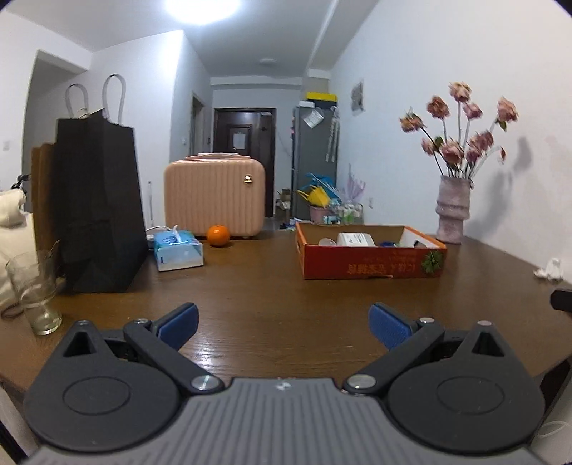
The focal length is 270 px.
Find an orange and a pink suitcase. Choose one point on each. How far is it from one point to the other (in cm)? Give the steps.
Orange: pixel (217, 234), depth ≈ 69.9 cm
Pink suitcase: pixel (209, 189), depth ≈ 74.2 cm
Offset across the image ≈ 13.6 cm
Depth offset = 74.2 − 69.9 = 4.3 cm
Total distance = √(offset across the image² + depth offset²) = √(13.6² + 4.3²) = 14.3 cm
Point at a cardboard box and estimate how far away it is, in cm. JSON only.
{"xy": [420, 257], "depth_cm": 51.3}
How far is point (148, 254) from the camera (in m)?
0.62
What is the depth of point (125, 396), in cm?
4.6
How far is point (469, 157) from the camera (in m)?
0.69
